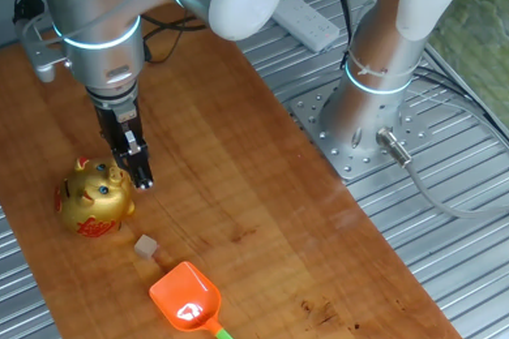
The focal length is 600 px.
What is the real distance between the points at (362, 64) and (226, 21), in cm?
48.7
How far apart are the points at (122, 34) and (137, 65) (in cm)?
6.6
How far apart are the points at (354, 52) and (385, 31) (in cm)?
9.5
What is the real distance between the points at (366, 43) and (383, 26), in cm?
5.2
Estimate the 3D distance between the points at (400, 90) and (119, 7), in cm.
61.0
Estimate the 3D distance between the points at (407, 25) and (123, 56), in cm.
47.5
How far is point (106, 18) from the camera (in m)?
0.654
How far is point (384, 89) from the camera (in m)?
1.072
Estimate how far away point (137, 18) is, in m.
0.703
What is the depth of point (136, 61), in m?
0.739
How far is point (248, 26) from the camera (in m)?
0.655
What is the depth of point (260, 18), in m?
0.660
